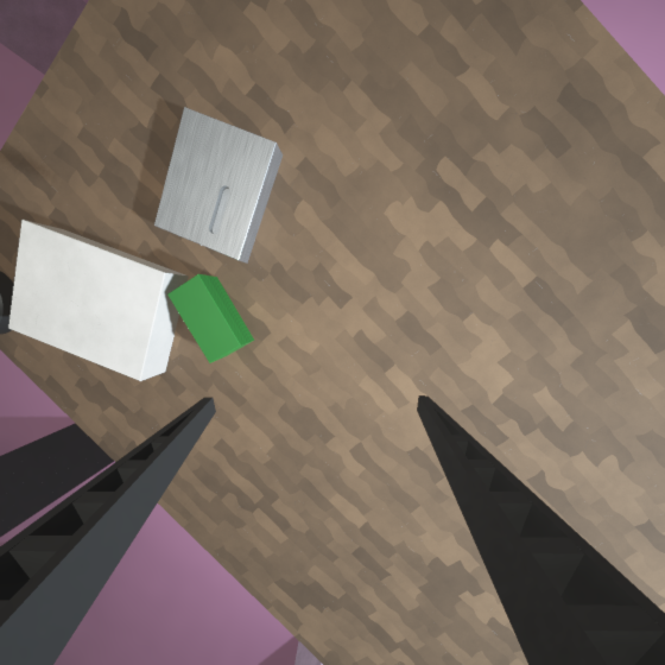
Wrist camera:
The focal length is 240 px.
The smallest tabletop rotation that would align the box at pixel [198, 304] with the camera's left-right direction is 61°.
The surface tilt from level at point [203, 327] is 0°.
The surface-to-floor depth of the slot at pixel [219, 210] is 0.6 centimetres.
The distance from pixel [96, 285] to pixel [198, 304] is 11.8 centimetres.
